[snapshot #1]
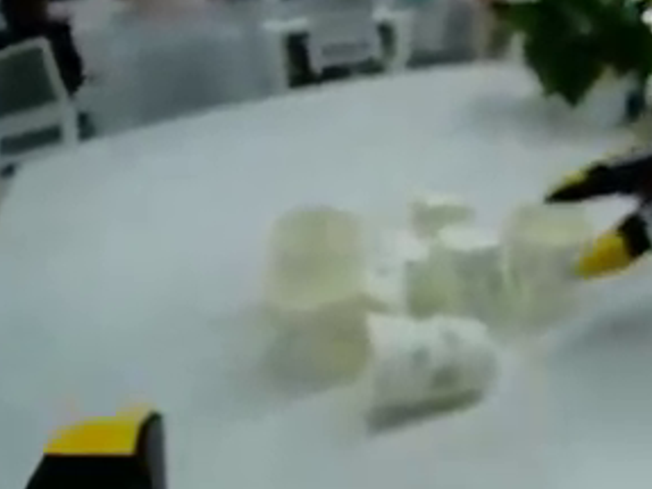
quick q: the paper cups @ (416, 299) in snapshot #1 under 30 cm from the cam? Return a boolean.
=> False
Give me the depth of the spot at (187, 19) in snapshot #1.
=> Around 105.2 cm
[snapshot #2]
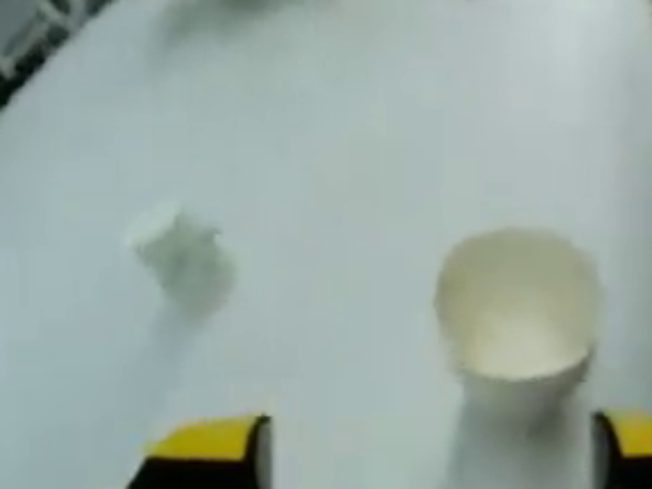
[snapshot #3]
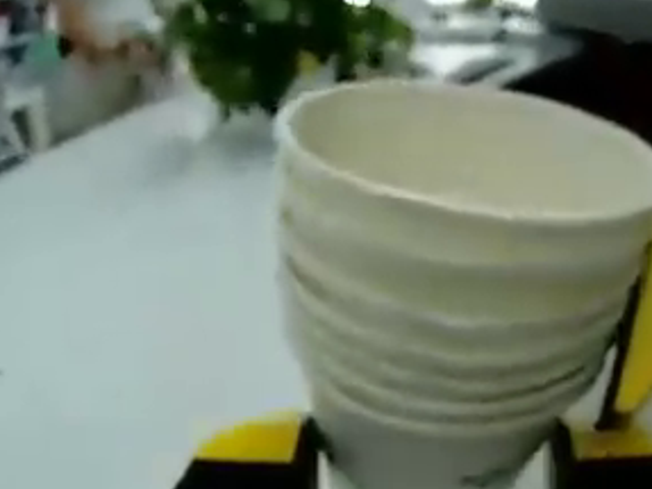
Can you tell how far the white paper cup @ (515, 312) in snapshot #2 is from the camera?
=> Around 19.0 cm
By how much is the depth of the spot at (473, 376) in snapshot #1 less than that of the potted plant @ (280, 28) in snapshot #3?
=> 27.8 cm
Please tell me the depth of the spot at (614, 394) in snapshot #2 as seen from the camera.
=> Around 24.0 cm
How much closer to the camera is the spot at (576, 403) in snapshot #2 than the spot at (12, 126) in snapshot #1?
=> 154.2 cm
